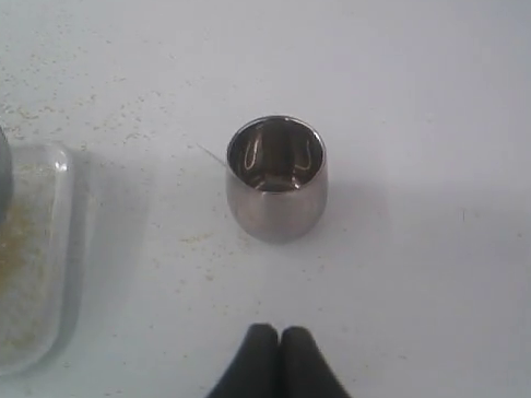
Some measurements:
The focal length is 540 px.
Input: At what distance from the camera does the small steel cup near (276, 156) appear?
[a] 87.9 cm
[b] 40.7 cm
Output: b
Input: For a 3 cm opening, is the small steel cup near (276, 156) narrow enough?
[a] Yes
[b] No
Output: b
